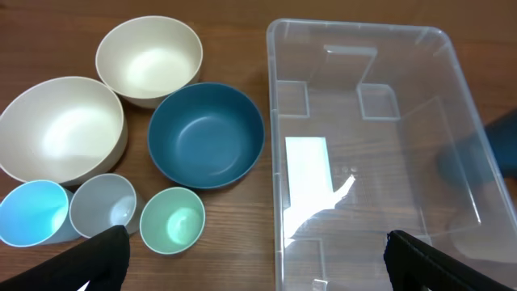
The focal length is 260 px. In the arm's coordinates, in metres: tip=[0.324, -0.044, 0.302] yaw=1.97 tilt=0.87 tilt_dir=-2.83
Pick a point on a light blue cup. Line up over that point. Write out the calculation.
Light blue cup: at (35, 215)
Going straight down, the gripper lands at: (238, 256)
Gap right in the picture ≈ -0.273 m
Gap up in the picture ≈ 0.047 m
Picture right, in the arm's axes = (cos(yaw), sin(yaw)) = (cos(1.97), sin(1.97)) = (-0.389, 0.921)
Picture up, in the arm's axes = (-sin(yaw), cos(yaw)) = (-0.921, -0.389)
Move = gap right * picture right + gap up * picture up = -0.273 * (-0.389, 0.921) + 0.047 * (-0.921, -0.389) = (0.063, -0.270) m
New position = tip + move = (0.324, -0.044) + (0.063, -0.270) = (0.387, -0.314) m
Distance to move = sqrt(0.063^2 + (-0.270)^2) = 0.277 m
Lined up before moving (within 0.02 m)? 0.277 >= 0.02, so no
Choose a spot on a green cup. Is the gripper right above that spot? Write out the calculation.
Green cup: at (173, 213)
Going straight down, the gripper lands at: (238, 256)
Gap right in the picture ≈ -0.097 m
Gap up in the picture ≈ 0.057 m
Picture right, in the arm's axes = (cos(yaw), sin(yaw)) = (cos(1.97), sin(1.97)) = (-0.389, 0.921)
Picture up, in the arm's axes = (-sin(yaw), cos(yaw)) = (-0.921, -0.389)
Move = gap right * picture right + gap up * picture up = -0.097 * (-0.389, 0.921) + 0.057 * (-0.921, -0.389) = (-0.015, -0.112) m
New position = tip + move = (0.324, -0.044) + (-0.015, -0.112) = (0.309, -0.156) m
Distance to move = sqrt((-0.015)^2 + (-0.112)^2) = 0.113 m
Lined up (within 0.02 m)? 0.113 >= 0.02, so no
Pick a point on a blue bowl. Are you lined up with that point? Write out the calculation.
Blue bowl: at (205, 134)
Going straight down, the gripper lands at: (238, 256)
Gap right in the picture ≈ -0.062 m
Gap up in the picture ≈ 0.191 m
Picture right, in the arm's axes = (cos(yaw), sin(yaw)) = (cos(1.97), sin(1.97)) = (-0.389, 0.921)
Picture up, in the arm's axes = (-sin(yaw), cos(yaw)) = (-0.921, -0.389)
Move = gap right * picture right + gap up * picture up = -0.062 * (-0.389, 0.921) + 0.191 * (-0.921, -0.389) = (-0.152, -0.131) m
New position = tip + move = (0.324, -0.044) + (-0.152, -0.131) = (0.172, -0.175) m
Distance to move = sqrt((-0.152)^2 + (-0.131)^2) = 0.201 m
Lined up (within 0.02 m)? 0.201 >= 0.02, so no
